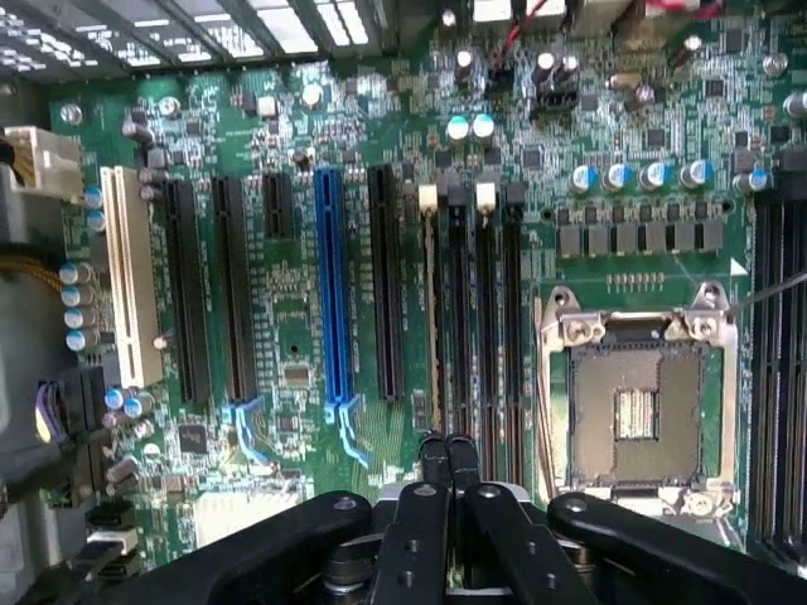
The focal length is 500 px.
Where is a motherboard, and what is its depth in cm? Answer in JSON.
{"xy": [289, 315], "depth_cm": 20.2}
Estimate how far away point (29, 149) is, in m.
0.176
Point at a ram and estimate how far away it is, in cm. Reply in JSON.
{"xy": [433, 315], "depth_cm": 18.6}
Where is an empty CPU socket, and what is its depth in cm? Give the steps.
Position in the image: (636, 402)
Edge pixels: (636, 343), (636, 484)
Span in pixels = 484 − 343 = 141 px
True span ≈ 5.7 cm
Depth = focal length × true span / span in pixels = 500 × 5.7 / 141 = 20.2 cm
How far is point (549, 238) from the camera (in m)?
0.191
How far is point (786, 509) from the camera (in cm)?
19.1
